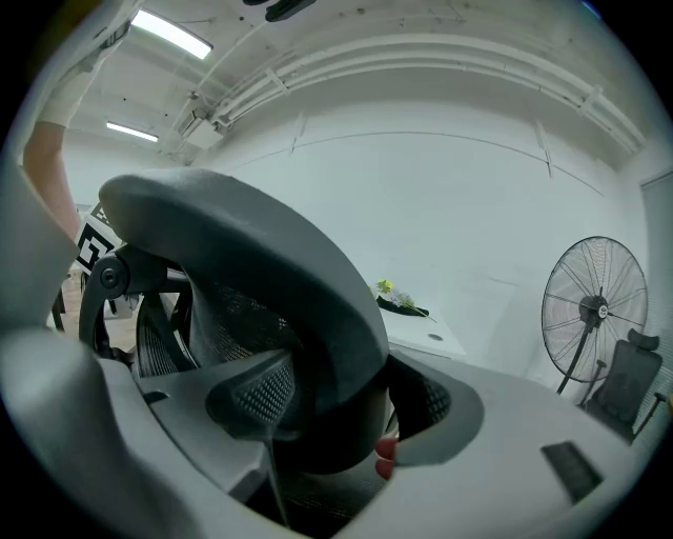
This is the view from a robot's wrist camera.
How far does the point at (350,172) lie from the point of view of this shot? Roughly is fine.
Close to 1.3 m.

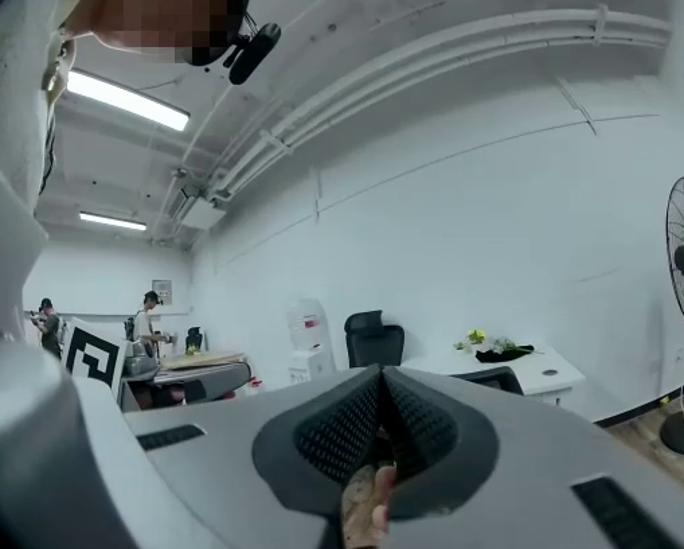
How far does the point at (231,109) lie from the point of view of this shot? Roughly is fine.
Close to 2.2 m.

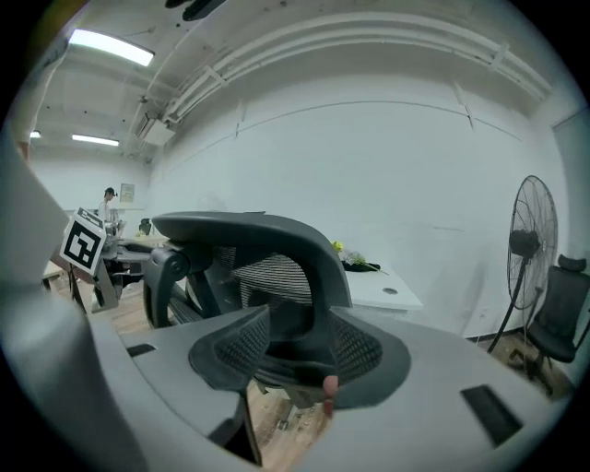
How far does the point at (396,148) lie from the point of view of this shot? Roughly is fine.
Close to 0.9 m.

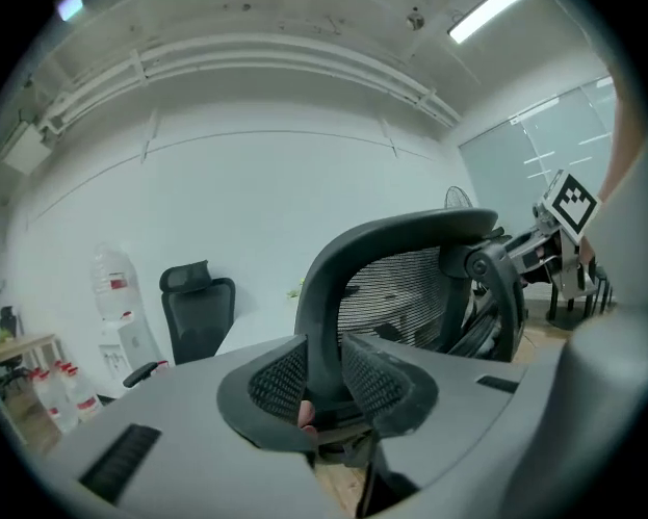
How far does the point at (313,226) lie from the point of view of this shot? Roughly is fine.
Close to 1.2 m.

